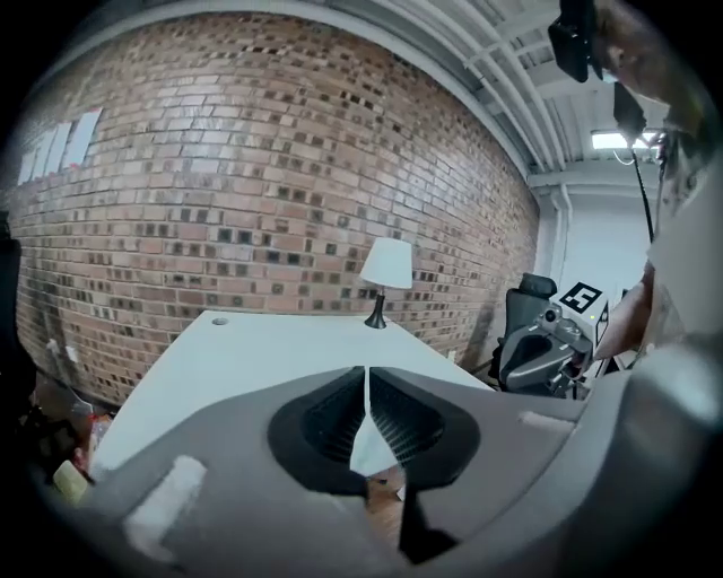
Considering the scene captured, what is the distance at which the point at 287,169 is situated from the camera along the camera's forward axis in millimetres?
521

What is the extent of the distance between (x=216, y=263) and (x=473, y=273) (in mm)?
1490

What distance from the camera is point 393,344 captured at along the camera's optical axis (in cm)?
56.2

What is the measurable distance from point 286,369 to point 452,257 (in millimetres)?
1039

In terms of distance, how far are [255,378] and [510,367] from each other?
1.422ft

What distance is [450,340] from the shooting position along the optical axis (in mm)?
1172

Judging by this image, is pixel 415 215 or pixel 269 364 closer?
pixel 269 364

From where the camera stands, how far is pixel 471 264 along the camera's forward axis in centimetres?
109.6

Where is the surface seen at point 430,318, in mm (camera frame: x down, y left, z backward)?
(213, -425, -1015)

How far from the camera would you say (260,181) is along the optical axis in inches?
19.39

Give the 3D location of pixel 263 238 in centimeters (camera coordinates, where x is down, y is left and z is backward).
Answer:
(-16.7, 35.8, -54.7)

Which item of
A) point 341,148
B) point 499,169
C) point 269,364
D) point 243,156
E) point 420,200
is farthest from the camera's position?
point 499,169

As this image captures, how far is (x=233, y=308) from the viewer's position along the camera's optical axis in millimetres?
542

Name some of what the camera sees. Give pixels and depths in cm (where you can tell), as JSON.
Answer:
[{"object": "bare table", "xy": [250, 351], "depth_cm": 36.8}, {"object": "office chair", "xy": [525, 306]}]

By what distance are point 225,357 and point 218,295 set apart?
31.1cm

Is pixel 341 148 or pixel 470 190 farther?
pixel 470 190

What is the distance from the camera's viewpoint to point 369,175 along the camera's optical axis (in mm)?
656

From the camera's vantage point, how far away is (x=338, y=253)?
67.9cm
